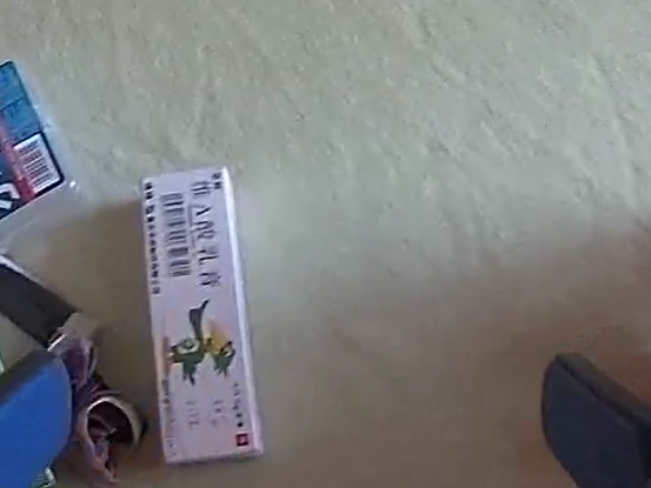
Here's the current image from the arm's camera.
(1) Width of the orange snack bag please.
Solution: I don't see the orange snack bag anywhere in the frame.
